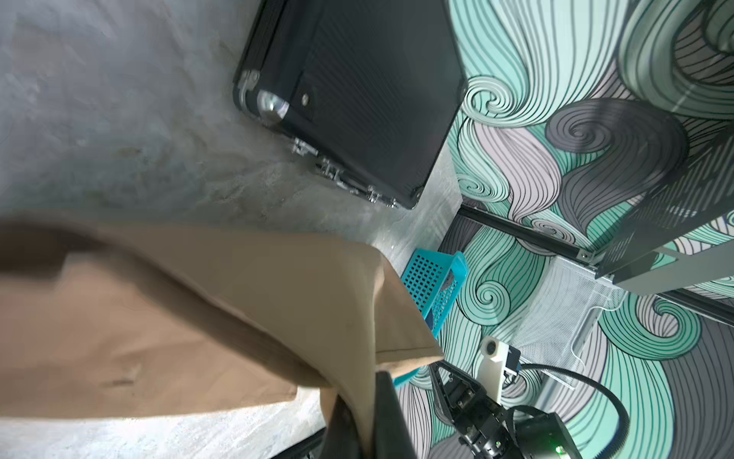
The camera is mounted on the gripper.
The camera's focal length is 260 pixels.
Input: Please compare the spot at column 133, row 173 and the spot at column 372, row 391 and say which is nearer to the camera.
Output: The spot at column 372, row 391.
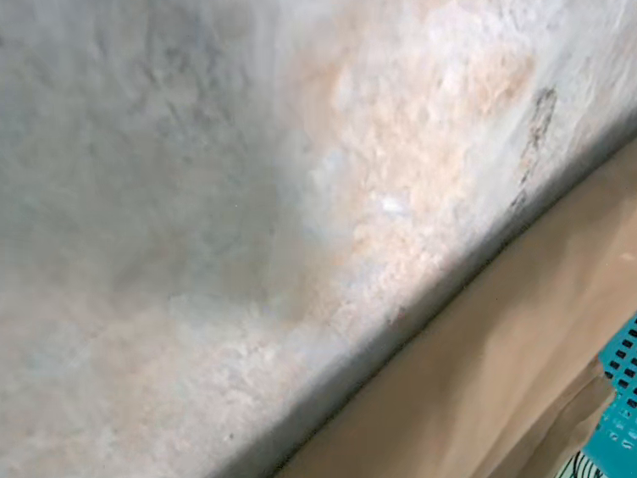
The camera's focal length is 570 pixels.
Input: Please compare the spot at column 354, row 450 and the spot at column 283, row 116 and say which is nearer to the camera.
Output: The spot at column 283, row 116.
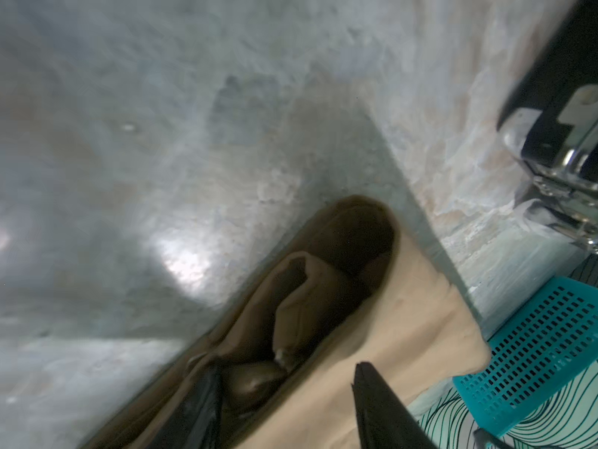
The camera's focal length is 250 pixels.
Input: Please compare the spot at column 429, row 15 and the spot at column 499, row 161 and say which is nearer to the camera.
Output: The spot at column 429, row 15.
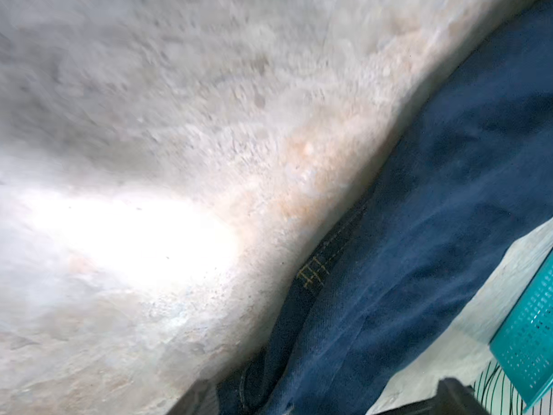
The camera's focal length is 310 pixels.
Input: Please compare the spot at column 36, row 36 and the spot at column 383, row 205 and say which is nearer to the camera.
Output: The spot at column 36, row 36.
